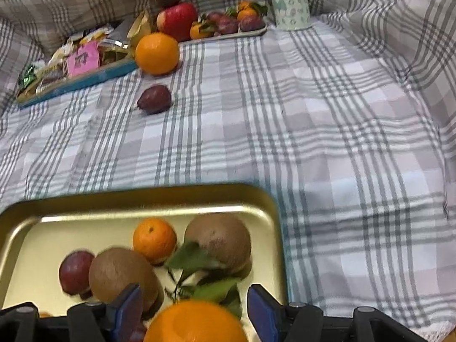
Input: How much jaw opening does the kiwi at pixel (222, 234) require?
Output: About 55 mm
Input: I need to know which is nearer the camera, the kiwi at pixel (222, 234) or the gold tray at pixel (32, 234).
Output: The kiwi
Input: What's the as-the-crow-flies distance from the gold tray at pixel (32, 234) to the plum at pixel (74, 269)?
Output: About 115 mm
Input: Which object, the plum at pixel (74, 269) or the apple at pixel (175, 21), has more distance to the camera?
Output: The apple
